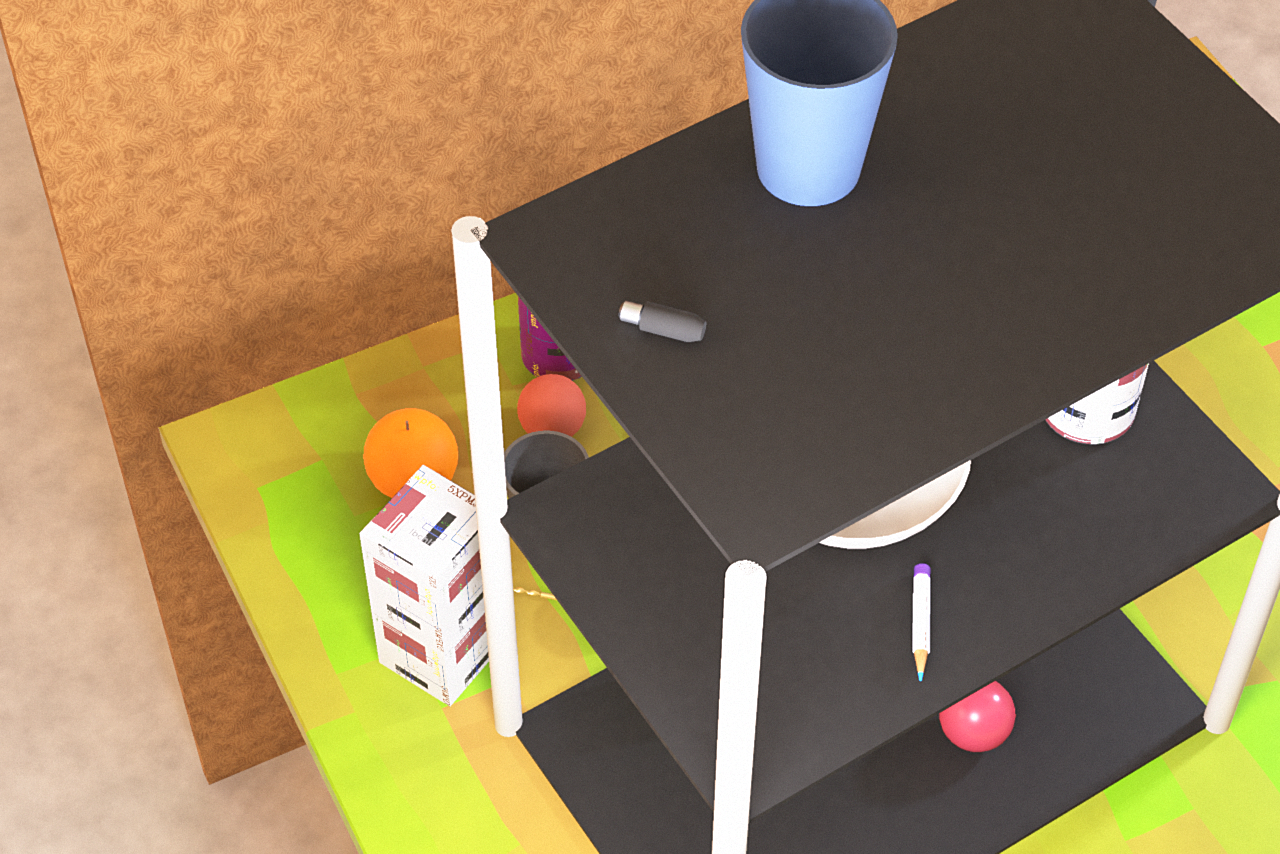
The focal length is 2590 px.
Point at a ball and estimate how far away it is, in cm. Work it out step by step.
Pixel: (551, 405)
Edge pixels: (518, 402), (585, 407)
Span in pixels = √((585 − 518)² + (407 − 402)²) = 67 px
Real span ≈ 5.5 cm
Distance = focal length × real span ÷ span in pixels = 2590 × 5.5 ÷ 67 = 212.6 cm
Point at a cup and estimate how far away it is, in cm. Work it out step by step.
Pixel: (810, 119)
Edge pixels: (749, 103), (879, 103)
Span in pixels = 879 − 749 = 130 px
Real span ≈ 7.4 cm
Distance = focal length × real span ÷ span in pixels = 2590 × 7.4 ÷ 130 = 147.4 cm
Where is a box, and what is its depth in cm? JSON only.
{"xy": [428, 585], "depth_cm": 186.6}
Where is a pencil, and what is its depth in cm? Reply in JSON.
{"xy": [921, 616], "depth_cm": 168.9}
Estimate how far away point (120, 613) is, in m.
3.147
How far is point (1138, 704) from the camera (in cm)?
199.1
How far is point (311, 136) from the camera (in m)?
2.282
